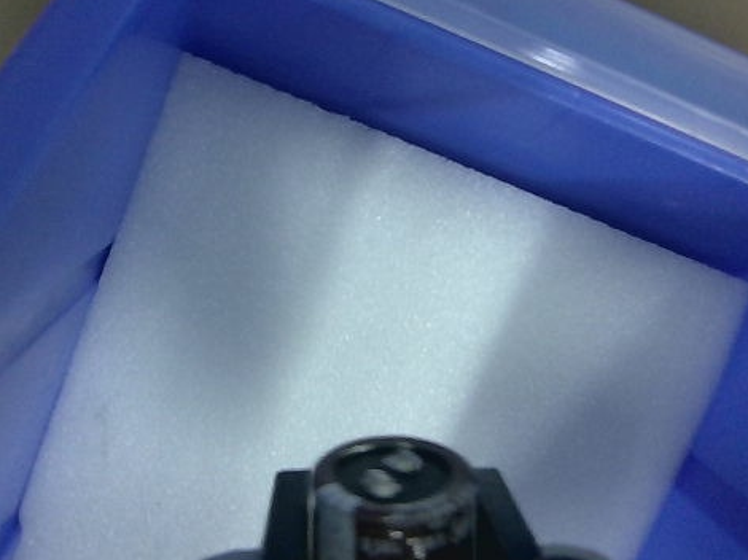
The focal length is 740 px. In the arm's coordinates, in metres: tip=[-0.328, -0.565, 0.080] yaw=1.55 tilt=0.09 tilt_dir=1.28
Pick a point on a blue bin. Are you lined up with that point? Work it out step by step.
Blue bin: at (61, 178)
Where the gripper would land: (353, 408)
Offset right in the image ≈ -0.064 m
Offset up in the image ≈ 0.074 m
Image right, in the arm's axes = (cos(yaw), sin(yaw)) = (cos(1.55), sin(1.55)) = (0.021, 1.000)
Image up, in the arm's axes = (-sin(yaw), cos(yaw)) = (-1.000, 0.021)
Move = offset right × image right + offset up × image up = -0.064 × (0.021, 1.000) + 0.074 × (-1.000, 0.021) = (-0.075, -0.062) m
Target = tip + move = (-0.328, -0.565) + (-0.075, -0.062) = (-0.403, -0.627) m
Length of the move = √((-0.075)² + (-0.062)²) = 0.097 m
Lined up (within 0.02 m)? 0.097 ≥ 0.02, so no
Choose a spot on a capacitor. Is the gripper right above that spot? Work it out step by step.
Capacitor: at (393, 536)
Where the gripper would land: (353, 408)
Offset right in the image ≈ -0.005 m (as if seen from straight overhead; perspective puts the point's pixel right of the landing spot)
Offset up in the image ≈ 0.016 m (as if seen from straight overhead; perspective puts the point's pixel below the landing spot)
Image right, in the arm's axes = (cos(yaw), sin(yaw)) = (cos(1.55), sin(1.55)) = (0.021, 1.000)
Image up, in the arm's axes = (-sin(yaw), cos(yaw)) = (-1.000, 0.021)
Move = offset right × image right + offset up × image up = -0.005 × (0.021, 1.000) + 0.016 × (-1.000, 0.021) = (-0.016, -0.005) m
Target = tip + move = (-0.328, -0.565) + (-0.016, -0.005) = (-0.344, -0.570) m
Length of the move = √((-0.016)² + (-0.005)²) = 0.017 m
Lined up (within 0.02 m)? 0.017 < 0.02, so yes
